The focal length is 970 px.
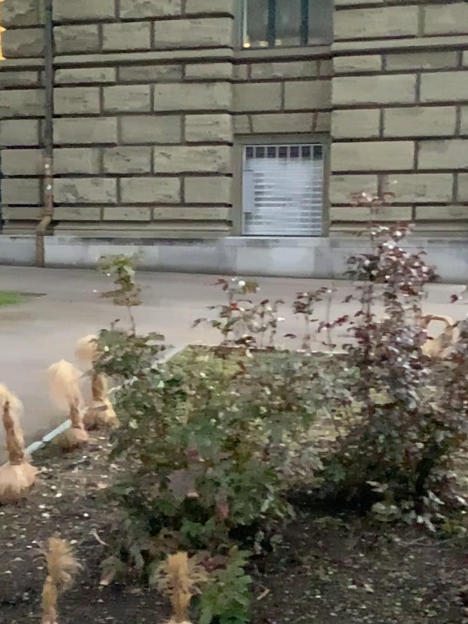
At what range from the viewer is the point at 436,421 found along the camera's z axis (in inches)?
153

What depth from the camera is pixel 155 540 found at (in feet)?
11.6

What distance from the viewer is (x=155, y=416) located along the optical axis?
3473mm

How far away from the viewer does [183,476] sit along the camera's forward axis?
3385 mm

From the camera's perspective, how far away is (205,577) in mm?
3306

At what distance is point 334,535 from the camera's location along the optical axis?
3.76 metres

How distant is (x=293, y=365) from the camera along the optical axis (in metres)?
3.45

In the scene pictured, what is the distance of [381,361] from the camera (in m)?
3.93
